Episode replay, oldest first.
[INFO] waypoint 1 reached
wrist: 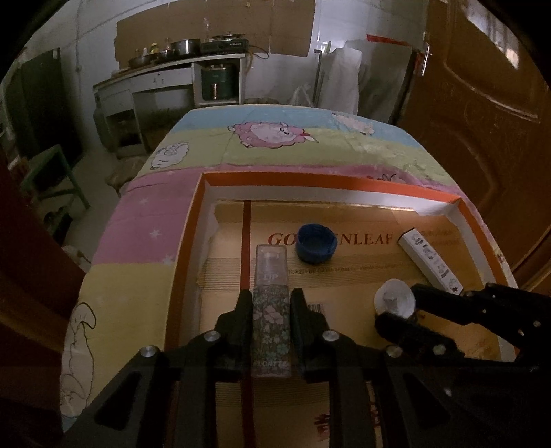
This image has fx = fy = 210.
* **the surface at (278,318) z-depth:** 10.5 centimeters
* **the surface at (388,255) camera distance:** 16.0 centimeters
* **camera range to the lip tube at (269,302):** 10.9 centimeters
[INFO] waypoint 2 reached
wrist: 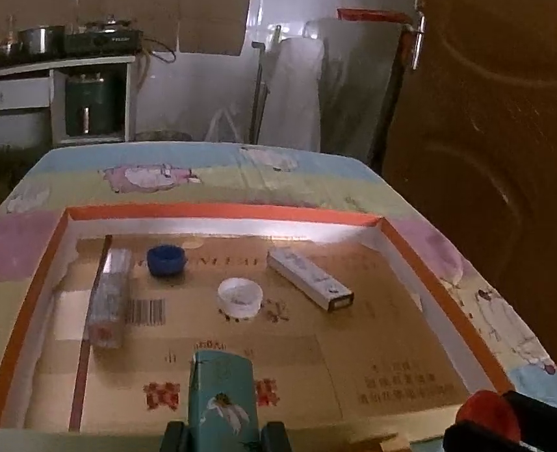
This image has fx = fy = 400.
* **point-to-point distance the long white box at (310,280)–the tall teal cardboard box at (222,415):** 18.8 centimeters
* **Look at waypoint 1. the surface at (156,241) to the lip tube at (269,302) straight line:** 10.9 centimeters
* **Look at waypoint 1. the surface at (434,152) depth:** 59.4 centimeters
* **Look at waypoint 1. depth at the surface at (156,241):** 15.5 centimeters
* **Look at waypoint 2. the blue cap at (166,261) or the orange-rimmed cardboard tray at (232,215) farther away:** the orange-rimmed cardboard tray
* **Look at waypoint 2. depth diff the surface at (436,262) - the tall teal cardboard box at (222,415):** 29.8 centimeters
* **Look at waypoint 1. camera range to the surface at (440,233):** 18.2 centimeters
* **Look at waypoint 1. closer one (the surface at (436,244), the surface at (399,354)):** the surface at (399,354)
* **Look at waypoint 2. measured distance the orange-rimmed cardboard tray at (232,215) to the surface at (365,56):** 136.9 centimeters
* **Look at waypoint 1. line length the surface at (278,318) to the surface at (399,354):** 6.3 centimeters
